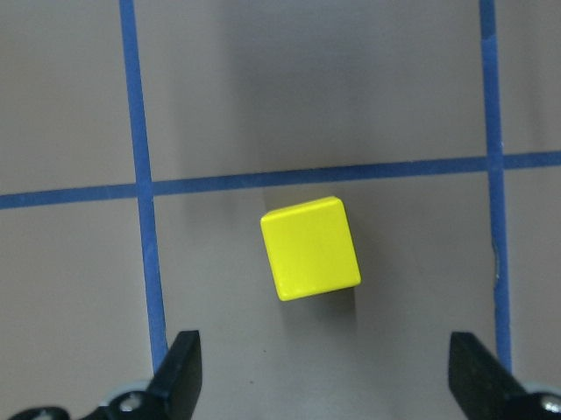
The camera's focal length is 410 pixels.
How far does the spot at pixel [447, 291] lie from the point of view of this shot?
about 284 millimeters
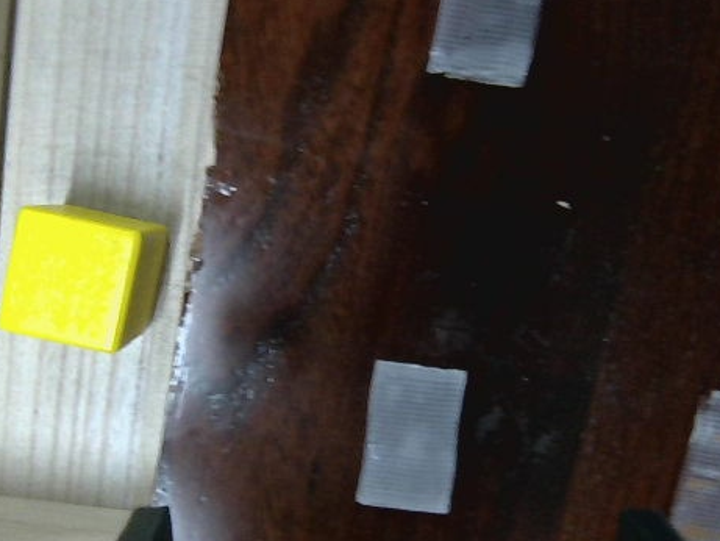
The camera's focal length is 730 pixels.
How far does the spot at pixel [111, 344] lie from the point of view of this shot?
about 282 millimeters
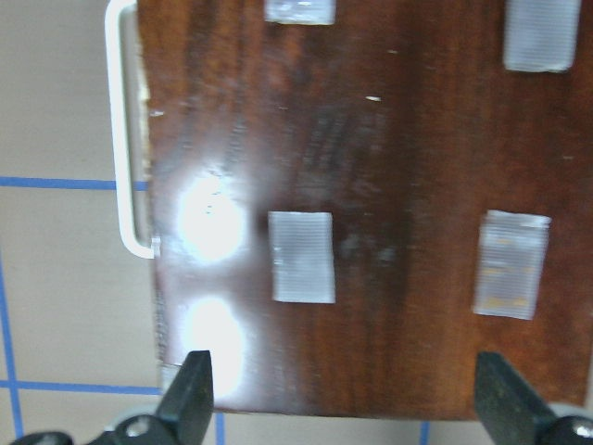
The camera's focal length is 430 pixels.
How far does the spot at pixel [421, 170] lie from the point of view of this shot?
about 229 millimeters
